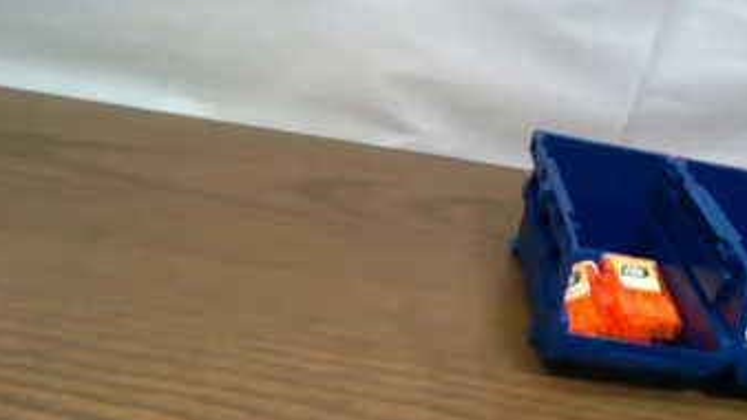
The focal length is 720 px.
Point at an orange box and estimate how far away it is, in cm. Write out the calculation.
Pixel: (644, 315)
Endpoints: (624, 255), (652, 339)
Apparent size = √((652 - 624)² + (339 - 255)²) = 89 px
True size ≈ 5.3 cm
Distance = focal length × true size / apparent size = 720 × 5.3 / 89 = 42.9 cm
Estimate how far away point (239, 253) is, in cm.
44.7
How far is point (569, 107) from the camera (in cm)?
58.1
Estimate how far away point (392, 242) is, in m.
0.492
